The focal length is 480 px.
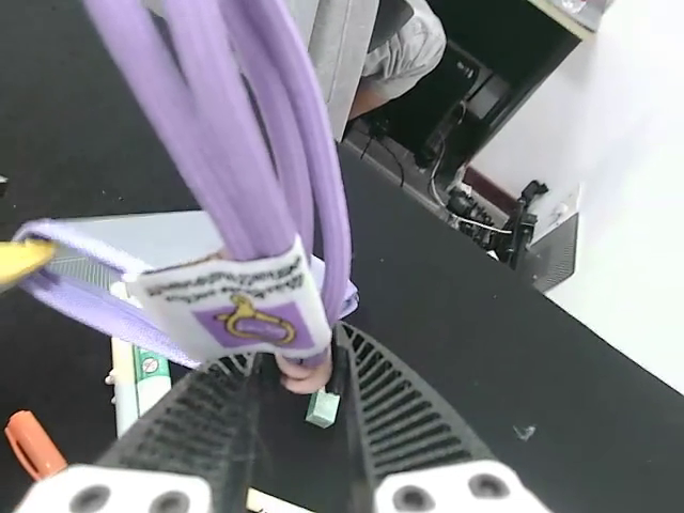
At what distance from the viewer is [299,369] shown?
0.397 ft

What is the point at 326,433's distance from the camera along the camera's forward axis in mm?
338

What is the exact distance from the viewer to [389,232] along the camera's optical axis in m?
0.456

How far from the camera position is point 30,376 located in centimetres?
28.7

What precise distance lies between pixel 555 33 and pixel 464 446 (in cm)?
158.3

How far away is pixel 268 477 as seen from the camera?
1.010 feet

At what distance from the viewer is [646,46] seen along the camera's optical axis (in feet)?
4.422

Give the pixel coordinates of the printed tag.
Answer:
(238, 305)

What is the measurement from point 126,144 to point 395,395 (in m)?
0.364

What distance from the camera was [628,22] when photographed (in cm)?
137.7

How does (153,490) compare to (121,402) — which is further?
(121,402)

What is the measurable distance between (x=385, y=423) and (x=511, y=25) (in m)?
1.549

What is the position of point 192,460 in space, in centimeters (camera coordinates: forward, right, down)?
(8.4, -2.5, 3.6)

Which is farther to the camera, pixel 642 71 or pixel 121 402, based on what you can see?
pixel 642 71

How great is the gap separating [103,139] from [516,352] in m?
0.398

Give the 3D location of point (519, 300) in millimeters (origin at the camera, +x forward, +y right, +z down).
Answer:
(478, 182, 47)

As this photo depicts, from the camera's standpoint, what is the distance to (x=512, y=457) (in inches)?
15.17

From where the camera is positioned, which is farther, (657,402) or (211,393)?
(657,402)
